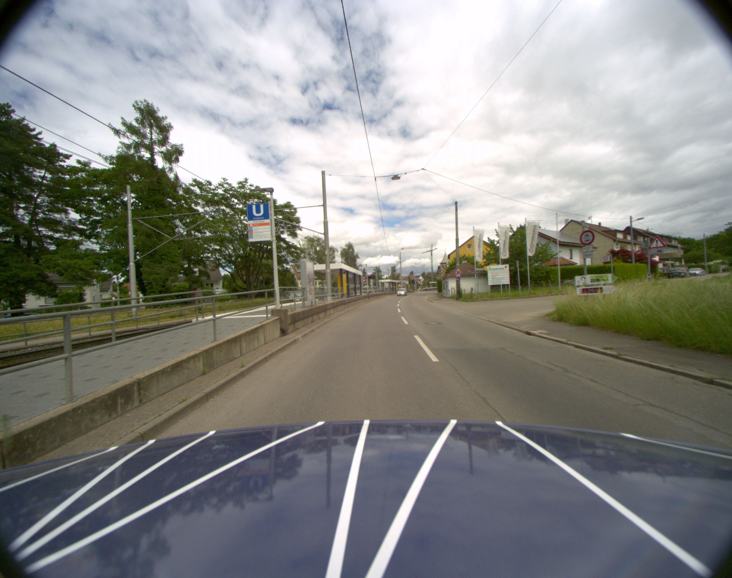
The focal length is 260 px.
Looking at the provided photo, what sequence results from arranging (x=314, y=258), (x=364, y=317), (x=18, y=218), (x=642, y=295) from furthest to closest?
(x=314, y=258) > (x=18, y=218) > (x=364, y=317) > (x=642, y=295)

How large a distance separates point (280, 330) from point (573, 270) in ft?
116

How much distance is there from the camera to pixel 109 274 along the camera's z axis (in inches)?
897

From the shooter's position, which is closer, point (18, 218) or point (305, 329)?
point (305, 329)

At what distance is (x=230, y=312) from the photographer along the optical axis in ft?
79.2

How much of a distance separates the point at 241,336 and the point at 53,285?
28183 mm

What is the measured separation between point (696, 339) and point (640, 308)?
5.56ft

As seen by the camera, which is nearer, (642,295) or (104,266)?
(642,295)

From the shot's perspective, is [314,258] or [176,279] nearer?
[176,279]

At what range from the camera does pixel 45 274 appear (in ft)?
69.0

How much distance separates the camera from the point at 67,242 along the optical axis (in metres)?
22.2

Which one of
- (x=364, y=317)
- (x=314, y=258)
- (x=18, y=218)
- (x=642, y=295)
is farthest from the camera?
(x=314, y=258)

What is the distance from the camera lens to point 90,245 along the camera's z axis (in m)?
26.0

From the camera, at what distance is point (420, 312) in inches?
688

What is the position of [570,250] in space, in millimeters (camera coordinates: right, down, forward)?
(28232, -5752, 35716)

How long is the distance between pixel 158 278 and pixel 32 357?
549 inches

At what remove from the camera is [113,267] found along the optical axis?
21.4 meters

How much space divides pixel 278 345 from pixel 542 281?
33774 millimetres

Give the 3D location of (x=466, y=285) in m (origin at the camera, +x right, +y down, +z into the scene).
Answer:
(12.08, -0.83, 31.48)

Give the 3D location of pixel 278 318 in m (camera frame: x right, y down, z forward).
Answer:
(-2.72, 0.81, 7.85)

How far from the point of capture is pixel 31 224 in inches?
863

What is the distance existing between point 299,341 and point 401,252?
220ft

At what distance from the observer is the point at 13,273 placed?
1840 cm
